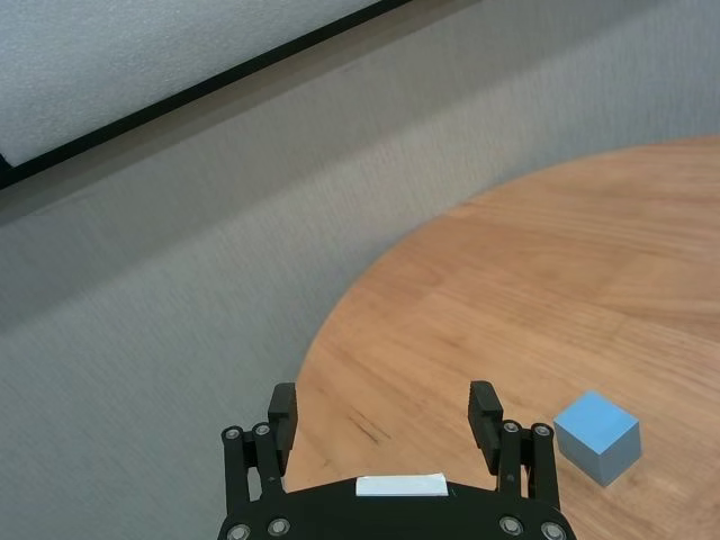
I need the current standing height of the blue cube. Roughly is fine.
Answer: 3 cm
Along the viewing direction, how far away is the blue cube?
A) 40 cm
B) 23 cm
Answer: B
